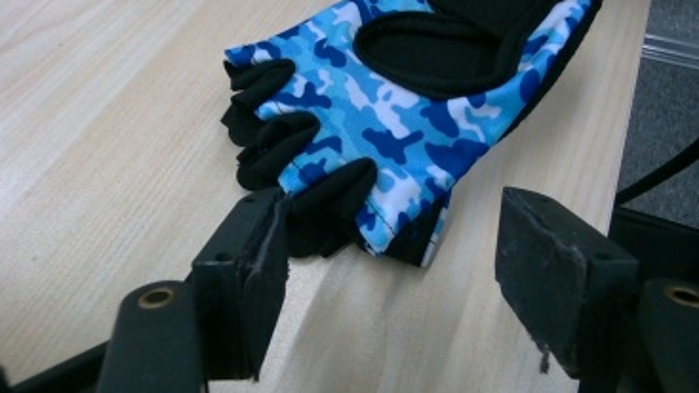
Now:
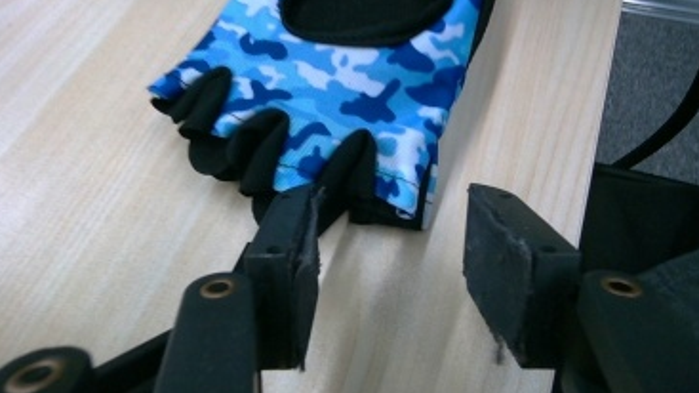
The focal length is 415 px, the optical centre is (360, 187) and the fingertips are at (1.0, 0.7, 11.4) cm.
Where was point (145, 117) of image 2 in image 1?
[187, 139]
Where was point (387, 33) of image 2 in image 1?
[433, 87]
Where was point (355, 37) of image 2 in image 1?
[406, 79]
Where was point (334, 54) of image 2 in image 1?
[382, 86]
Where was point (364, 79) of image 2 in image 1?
[396, 120]
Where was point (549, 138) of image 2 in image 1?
[570, 183]
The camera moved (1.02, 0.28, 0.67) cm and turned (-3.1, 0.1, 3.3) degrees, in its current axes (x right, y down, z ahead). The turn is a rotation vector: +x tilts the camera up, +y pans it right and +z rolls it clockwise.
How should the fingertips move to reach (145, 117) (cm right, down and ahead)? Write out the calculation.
Match in image 1: (187, 139)
Lens distortion: small
Corrected for the turn = (187, 139) rotated by (3.1, -0.1, -3.3) degrees = (182, 126)
Disparity in x = 182 - 145 = 37 px
Pixels from centre = 182 - 360 = -178 px
Depth = (focal length * move right - pixels from centre * move ahead) / disparity = (415 * 1.02 - (-178) * 0.67) / 37 = (423.3 - (-119.26)) / 37 = 542.56 / 37 = 14.7 cm
Right of the camera = (x - centre x) * depth / focal length = (145 - 360) * 14.7 / 415 = -7.6 cm
Down from the camera = (y - centre y) * depth / focal length = (117 - 187) * 14.7 / 415 = -2.5 cm
Offset = (right, down, depth) - fingertips = (-7.6, -2.5, 14.7) - (1.0, 0.7, 11.4) = (-8.6, -3.2, 3.3) cm
If I closed now, would that point be between the fingertips? no
